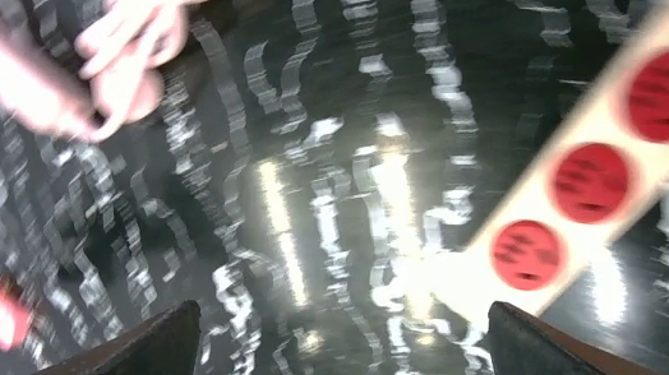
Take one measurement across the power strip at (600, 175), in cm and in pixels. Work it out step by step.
Real span ≈ 5.2 cm
Edges: (554, 134), (643, 214)
Span in pixels = √((643 - 554)² + (214 - 134)²) = 120 px
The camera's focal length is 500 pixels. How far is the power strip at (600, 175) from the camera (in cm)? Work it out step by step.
Depth = focal length · real span / span in pixels = 500 · 5.2 / 120 = 21.7 cm
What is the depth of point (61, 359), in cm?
51.9
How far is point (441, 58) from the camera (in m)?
0.258
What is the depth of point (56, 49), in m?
0.372
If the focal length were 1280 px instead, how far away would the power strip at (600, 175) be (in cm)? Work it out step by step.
Depth = focal length · real span / span in pixels = 1280 · 5.2 / 120 = 55.5 cm
